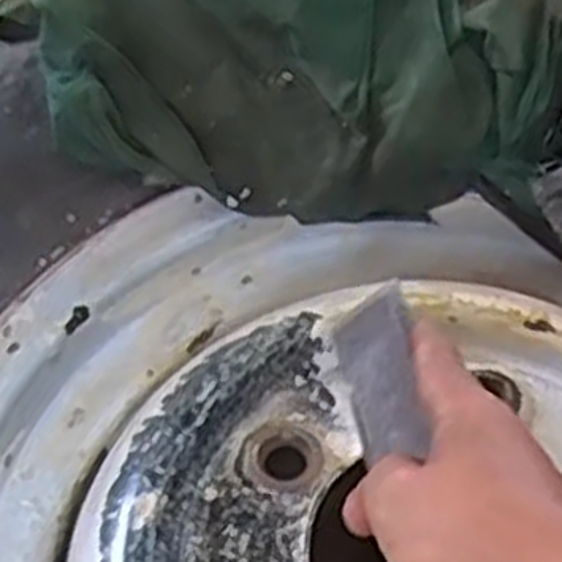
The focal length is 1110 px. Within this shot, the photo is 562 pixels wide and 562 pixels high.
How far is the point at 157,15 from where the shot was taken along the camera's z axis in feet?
1.892

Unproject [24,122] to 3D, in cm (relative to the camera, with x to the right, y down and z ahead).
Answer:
(-12.0, -7.4, 54.0)

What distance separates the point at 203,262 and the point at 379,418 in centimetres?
16.0

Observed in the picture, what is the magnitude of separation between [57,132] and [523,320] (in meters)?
0.237

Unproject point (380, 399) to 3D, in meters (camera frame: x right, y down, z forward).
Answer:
(0.040, 0.048, 0.443)

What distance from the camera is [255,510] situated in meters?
0.472

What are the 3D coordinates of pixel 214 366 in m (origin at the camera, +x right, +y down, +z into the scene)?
(-0.030, 0.039, 0.500)

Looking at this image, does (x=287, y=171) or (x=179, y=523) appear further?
(x=287, y=171)

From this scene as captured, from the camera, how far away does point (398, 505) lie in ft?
1.134

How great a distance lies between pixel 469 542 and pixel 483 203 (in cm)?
27.0

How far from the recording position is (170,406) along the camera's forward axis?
49.1 centimetres

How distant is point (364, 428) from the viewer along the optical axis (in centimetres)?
44.3

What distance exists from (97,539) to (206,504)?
4.8 centimetres

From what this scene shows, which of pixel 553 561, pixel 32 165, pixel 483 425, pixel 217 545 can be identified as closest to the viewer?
pixel 553 561

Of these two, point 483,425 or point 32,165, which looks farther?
point 32,165

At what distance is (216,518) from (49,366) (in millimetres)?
106

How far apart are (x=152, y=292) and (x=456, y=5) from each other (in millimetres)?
202

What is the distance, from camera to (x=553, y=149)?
532 mm

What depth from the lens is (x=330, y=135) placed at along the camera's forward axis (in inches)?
21.08

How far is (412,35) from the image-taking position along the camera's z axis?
53.3 centimetres

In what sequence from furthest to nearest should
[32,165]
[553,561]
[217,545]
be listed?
[32,165]
[217,545]
[553,561]

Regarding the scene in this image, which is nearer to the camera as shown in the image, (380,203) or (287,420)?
(287,420)
